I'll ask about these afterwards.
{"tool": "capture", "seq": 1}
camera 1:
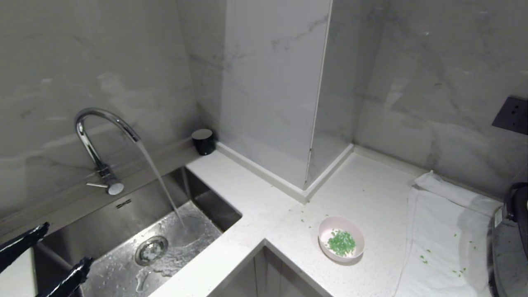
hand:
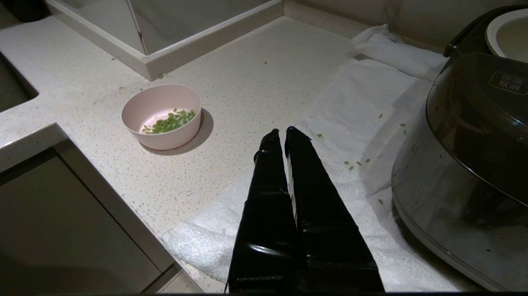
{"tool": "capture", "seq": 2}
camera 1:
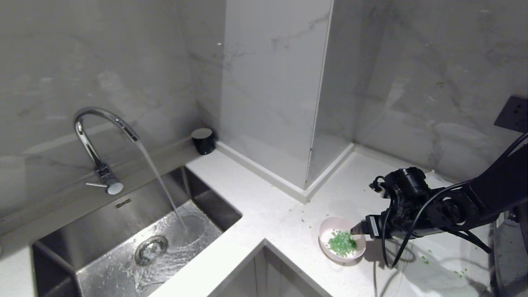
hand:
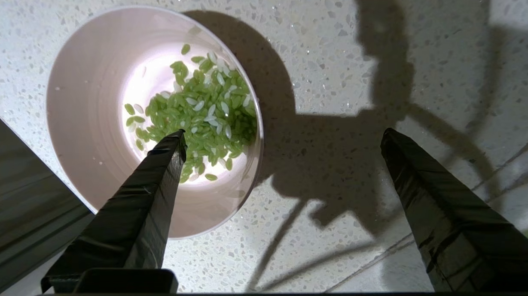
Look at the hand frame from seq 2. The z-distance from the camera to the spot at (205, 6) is 0.167 metres.
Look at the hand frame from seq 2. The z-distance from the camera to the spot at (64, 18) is 0.185 metres.
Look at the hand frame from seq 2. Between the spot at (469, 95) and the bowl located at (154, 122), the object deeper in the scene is the bowl located at (154, 122).
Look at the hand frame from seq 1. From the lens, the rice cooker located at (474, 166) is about 0.187 metres away.
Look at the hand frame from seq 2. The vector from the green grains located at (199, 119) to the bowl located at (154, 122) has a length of 0.035 metres.
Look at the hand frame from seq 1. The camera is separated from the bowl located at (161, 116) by 0.467 metres.
